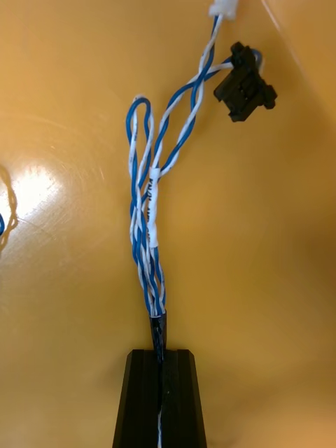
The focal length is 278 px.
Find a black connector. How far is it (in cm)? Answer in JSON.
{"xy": [245, 73], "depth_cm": 5.8}
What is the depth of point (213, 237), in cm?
8.5
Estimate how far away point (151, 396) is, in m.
0.080
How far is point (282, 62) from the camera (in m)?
0.070
